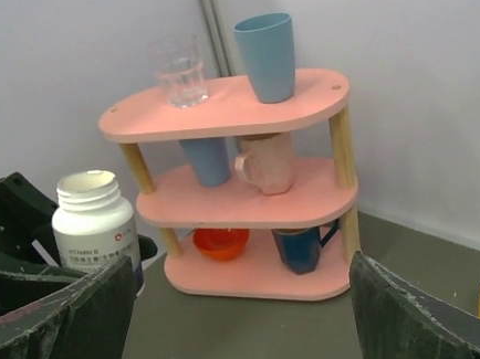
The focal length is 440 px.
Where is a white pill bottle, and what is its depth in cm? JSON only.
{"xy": [93, 218], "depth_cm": 25.8}
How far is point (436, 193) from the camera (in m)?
0.831
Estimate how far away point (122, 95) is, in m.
0.835
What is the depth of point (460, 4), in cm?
62.0
